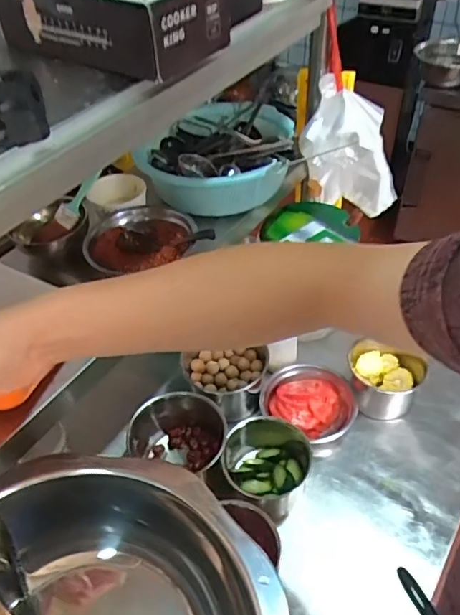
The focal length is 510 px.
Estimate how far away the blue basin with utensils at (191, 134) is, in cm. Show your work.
Edges: (133, 160), (289, 161)
Physical size ≈ 25.9 cm
Size in the image = √((289 − 133)² + (161 − 160)²) = 156 px
Depth = focal length × physical size ÷ size in the image = 510 × 25.9 ÷ 156 = 84.7 cm
